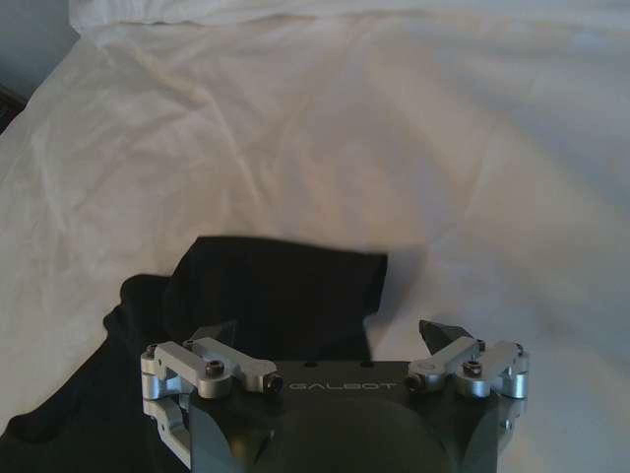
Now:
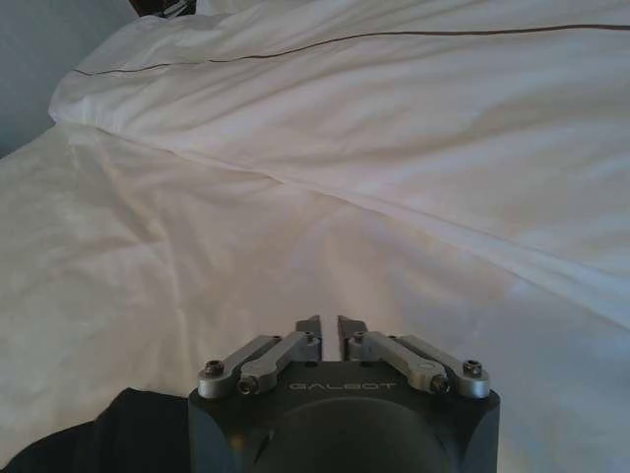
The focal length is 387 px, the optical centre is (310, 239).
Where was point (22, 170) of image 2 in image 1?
[65, 84]
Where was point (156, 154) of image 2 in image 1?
[183, 30]
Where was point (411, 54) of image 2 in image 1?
out of view
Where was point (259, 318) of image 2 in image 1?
[314, 142]
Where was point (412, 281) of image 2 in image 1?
[464, 67]
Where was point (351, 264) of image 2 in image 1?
[398, 70]
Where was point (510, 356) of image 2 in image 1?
[571, 107]
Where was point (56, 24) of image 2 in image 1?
out of view
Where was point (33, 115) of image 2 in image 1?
[57, 41]
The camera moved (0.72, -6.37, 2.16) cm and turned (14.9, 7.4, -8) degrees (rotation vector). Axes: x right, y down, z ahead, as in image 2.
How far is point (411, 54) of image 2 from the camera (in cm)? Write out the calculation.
Match in image 1: out of view, so can't triangulate
Depth by eye ~ 34.3 cm
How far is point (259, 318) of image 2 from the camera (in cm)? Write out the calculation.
Match in image 1: (314, 142)
Lens distortion: small
Without the rotation = (314, 142) rotated by (-14.9, -7.4, 8) degrees = (271, 242)
Disparity in y = 242 - 318 = -76 px
Pixels from centre = 242 - 239 = 3 px
Depth = (focal length * move down - pixels from centre * move ahead) / disparity = (387 * (-6.37) - 3 * 2.16) / (-76) = (-2465.19 - 6.48) / (-76) = -2471.67 / (-76) = 32.5 cm
